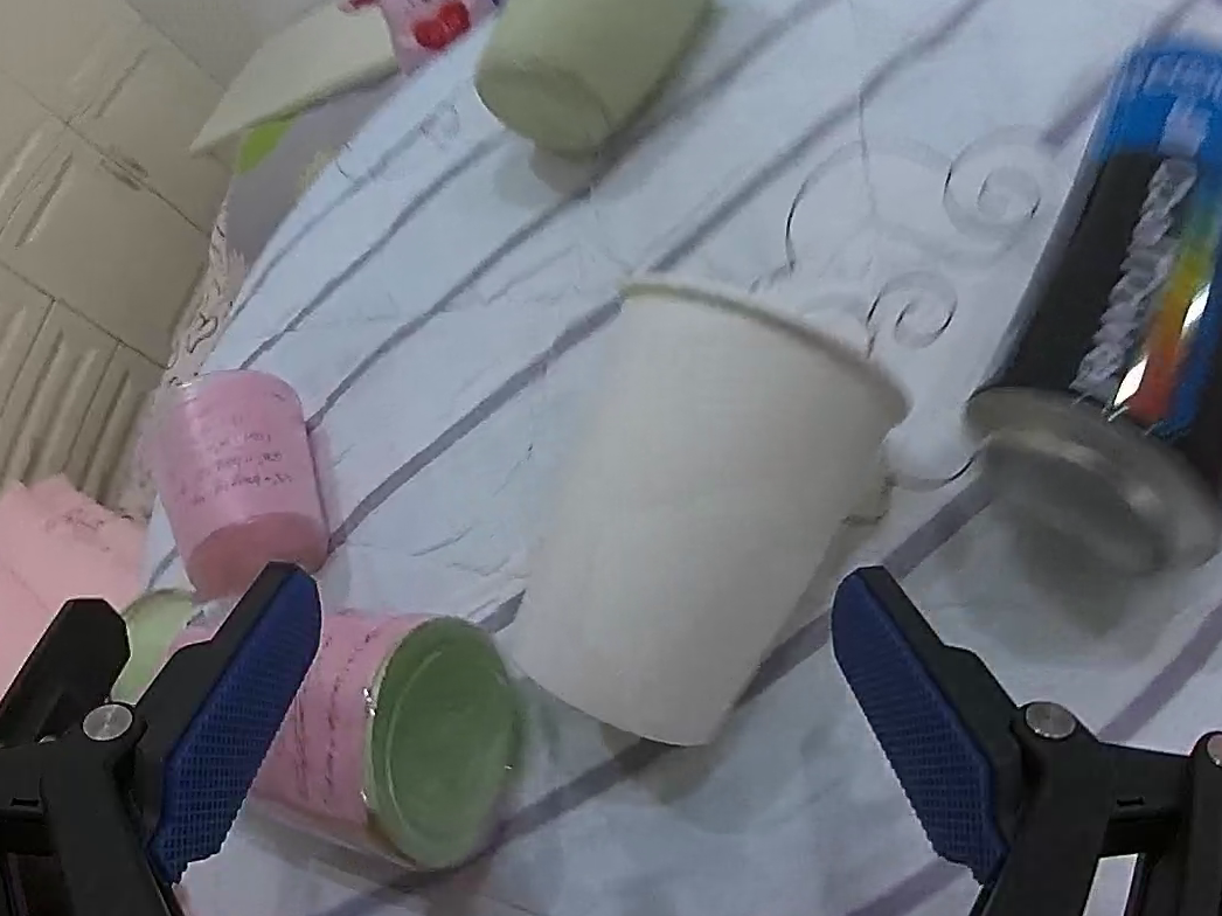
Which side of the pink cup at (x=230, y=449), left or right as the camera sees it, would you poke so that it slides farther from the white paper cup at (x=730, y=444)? right
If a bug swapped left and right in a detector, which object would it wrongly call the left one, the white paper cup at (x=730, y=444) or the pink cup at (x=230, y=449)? the white paper cup
